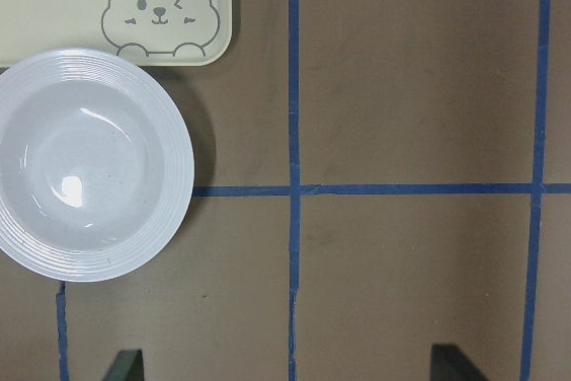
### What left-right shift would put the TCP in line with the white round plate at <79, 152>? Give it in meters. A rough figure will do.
Maybe 0.18m to the left.

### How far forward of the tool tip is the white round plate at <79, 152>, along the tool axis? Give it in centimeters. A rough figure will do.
32cm along the approach axis.

